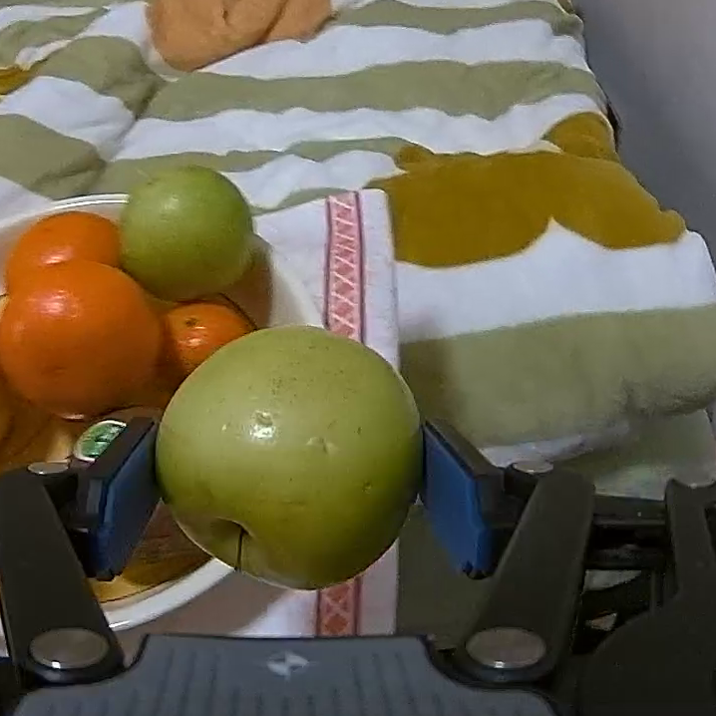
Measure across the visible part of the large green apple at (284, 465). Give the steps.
Physical span: about 4.6 cm
Endpoints: (237, 567), (344, 338)
Span in pixels = sqrt((344 - 237)^2 + (567 - 338)^2) = 253 px
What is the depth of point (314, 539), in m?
0.117
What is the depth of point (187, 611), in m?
0.236
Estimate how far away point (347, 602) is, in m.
0.226
